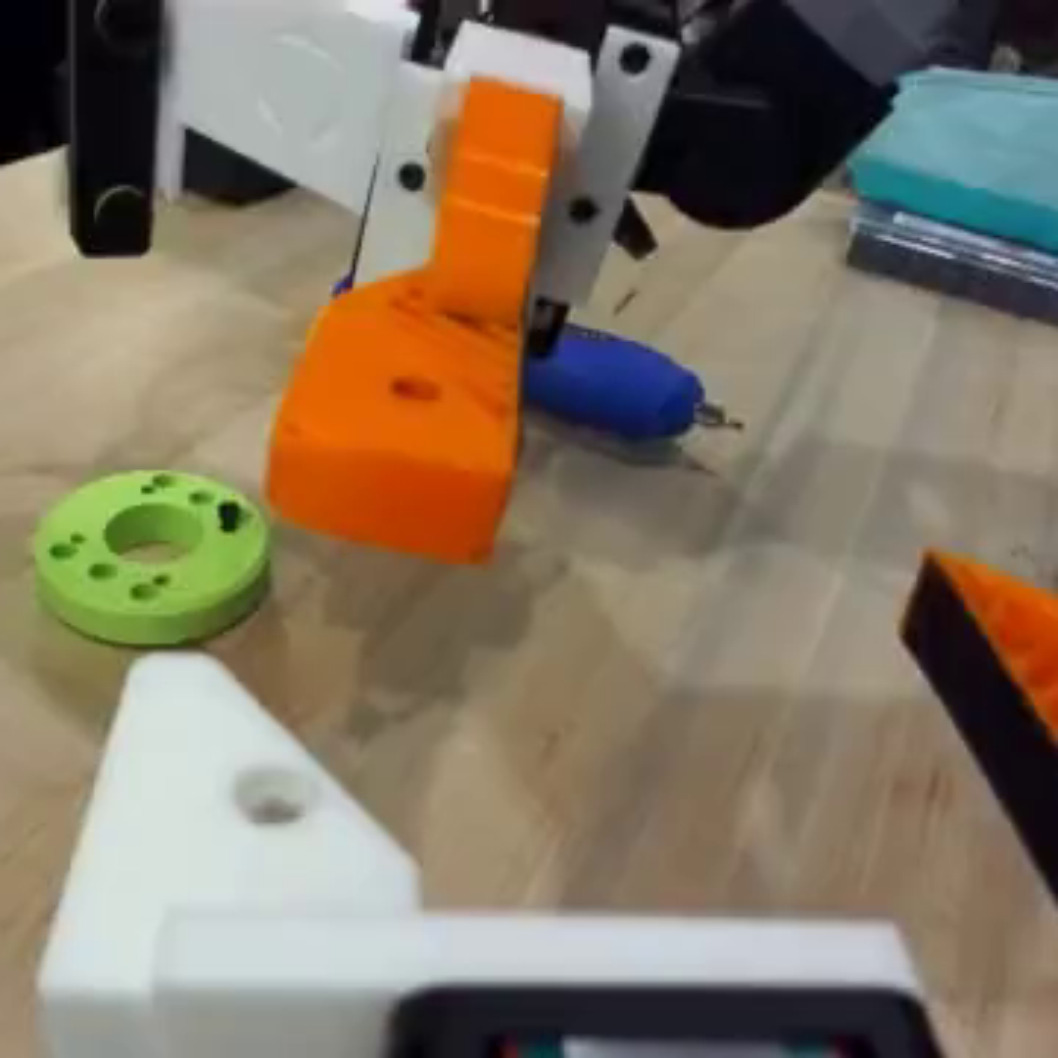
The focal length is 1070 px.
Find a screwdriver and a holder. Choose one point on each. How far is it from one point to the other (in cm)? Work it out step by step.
Screwdriver: pixel (615, 383), depth ~ 52.0 cm
Holder: pixel (254, 839), depth ~ 12.7 cm
Offset across the image ~ 16.1 cm
Depth offset = 52.0 - 12.7 = 39.3 cm
Total distance = sqrt(offset across the image**2 + depth offset**2) = sqrt(16.1**2 + 39.3**2) = 42.5 cm
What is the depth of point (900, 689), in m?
0.419
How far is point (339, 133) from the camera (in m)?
0.315
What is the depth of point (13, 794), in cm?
33.3
